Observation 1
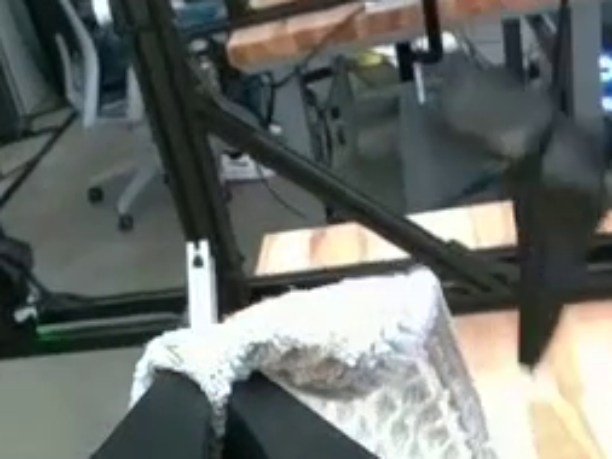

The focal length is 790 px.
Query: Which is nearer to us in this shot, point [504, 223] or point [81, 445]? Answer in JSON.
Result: {"answer": "point [504, 223]"}
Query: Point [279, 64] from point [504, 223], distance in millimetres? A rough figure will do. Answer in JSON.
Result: {"answer_mm": 954}
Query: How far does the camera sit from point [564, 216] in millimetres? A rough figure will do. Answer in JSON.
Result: {"answer_mm": 310}
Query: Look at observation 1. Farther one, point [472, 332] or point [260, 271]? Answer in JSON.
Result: {"answer": "point [260, 271]"}
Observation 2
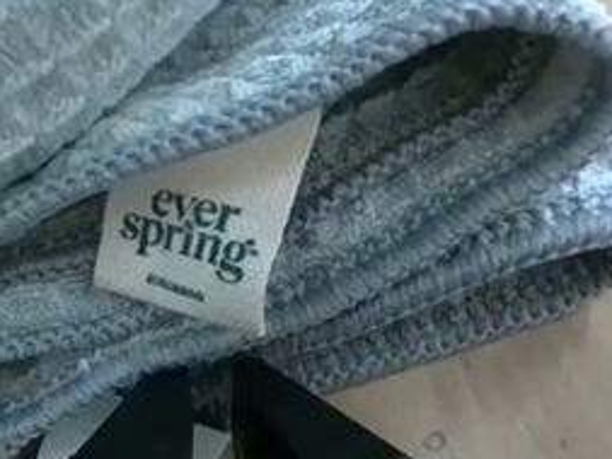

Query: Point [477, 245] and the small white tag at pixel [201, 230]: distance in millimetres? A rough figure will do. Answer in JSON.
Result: {"answer_mm": 33}
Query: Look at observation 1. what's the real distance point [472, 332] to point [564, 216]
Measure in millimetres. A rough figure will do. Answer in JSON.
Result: {"answer_mm": 388}
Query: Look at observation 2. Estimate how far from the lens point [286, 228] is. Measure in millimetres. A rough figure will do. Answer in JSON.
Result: {"answer_mm": 93}
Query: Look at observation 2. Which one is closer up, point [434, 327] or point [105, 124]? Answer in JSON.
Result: {"answer": "point [105, 124]"}
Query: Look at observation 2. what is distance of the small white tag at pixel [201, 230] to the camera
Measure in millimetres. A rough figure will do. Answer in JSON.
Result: {"answer_mm": 88}
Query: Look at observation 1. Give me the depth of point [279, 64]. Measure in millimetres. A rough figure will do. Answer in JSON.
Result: {"answer_mm": 1677}
